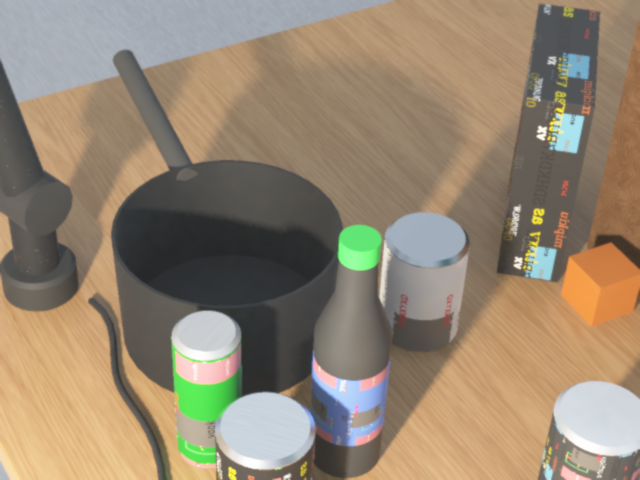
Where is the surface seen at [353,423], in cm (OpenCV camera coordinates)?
(2.6, 14.4, 98.7)

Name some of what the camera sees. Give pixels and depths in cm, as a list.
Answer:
- block (601, 284): 115.1 cm
- bottle (351, 362): 94.3 cm

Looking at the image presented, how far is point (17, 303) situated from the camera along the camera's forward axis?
115.9cm

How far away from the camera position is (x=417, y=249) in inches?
42.68

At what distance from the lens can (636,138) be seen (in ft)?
3.786

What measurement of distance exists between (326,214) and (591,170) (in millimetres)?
374

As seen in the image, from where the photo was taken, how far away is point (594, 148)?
1398 mm

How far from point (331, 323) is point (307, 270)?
264 mm

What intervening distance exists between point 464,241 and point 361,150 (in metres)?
0.312

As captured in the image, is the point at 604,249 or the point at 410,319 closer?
the point at 410,319

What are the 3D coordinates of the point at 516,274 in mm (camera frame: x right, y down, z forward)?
(191, 34, 1227)

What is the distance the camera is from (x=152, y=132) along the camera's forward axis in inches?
46.79

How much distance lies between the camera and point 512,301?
1.201m

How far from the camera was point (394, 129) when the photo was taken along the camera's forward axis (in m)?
1.412

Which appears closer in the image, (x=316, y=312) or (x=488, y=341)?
(x=316, y=312)

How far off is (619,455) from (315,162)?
547 mm

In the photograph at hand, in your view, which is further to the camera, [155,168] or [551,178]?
[155,168]

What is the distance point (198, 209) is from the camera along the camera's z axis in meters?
1.188
